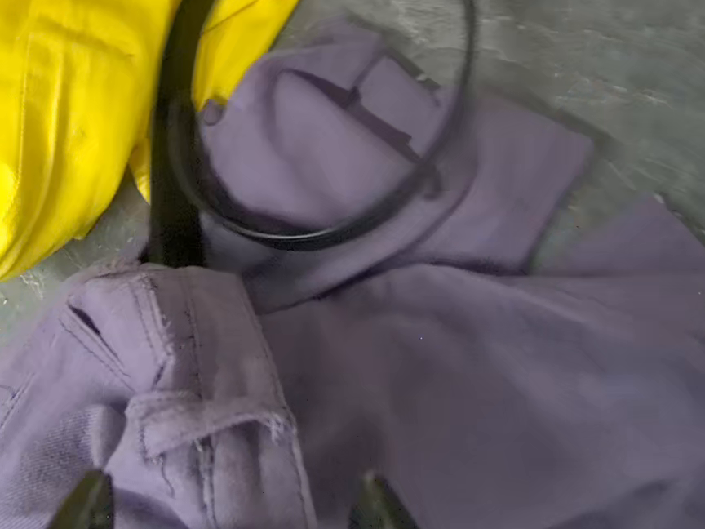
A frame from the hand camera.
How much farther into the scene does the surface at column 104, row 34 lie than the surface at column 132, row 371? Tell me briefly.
The surface at column 104, row 34 sits 12.0 cm further back.

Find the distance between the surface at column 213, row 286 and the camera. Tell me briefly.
That's 24.6 cm.

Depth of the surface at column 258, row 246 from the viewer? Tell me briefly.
32.8 cm or so.

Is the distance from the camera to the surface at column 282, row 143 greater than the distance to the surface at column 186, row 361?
yep

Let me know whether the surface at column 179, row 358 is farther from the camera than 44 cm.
nope

